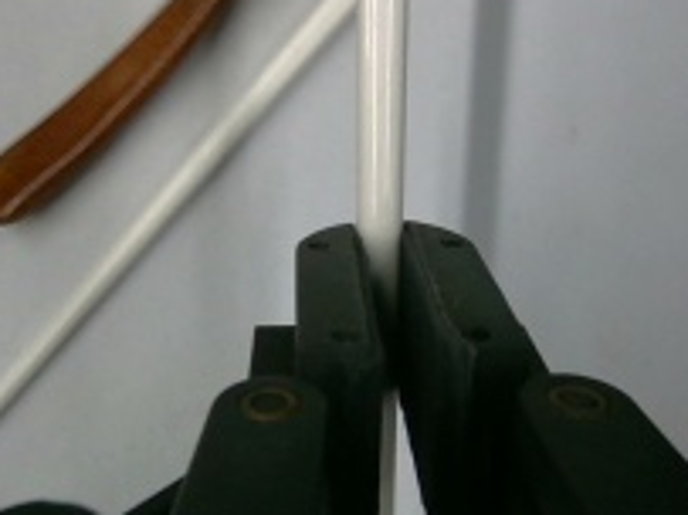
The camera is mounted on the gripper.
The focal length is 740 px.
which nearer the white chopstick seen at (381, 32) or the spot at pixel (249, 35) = white chopstick seen at (381, 32)
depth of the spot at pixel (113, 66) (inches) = 7
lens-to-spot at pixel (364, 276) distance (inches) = 4
